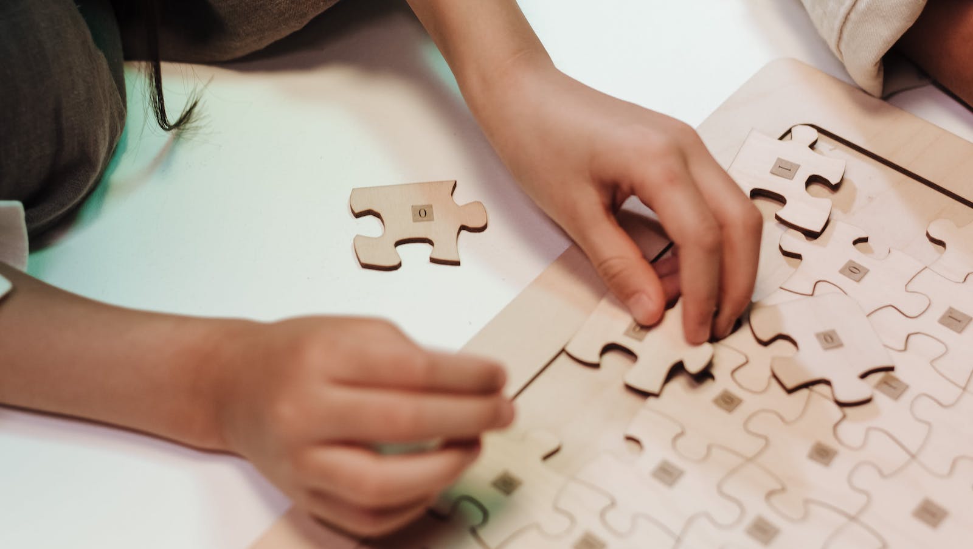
Question: how wide would u say the wooden puzzle piece near (817, 458) is
Answer in inches.
Answer: 1.9 inches

Question: Is it the wooden puzzle piece near (817, 458) or the puzzle piece with letter o near (413, 221) that's farther from the camera?
Answer: The puzzle piece with letter o

Question: distance the wooden puzzle piece near (817, 458) and the puzzle piece with letter o near (413, 221)
Answer in inches.
Answer: 6.3 inches

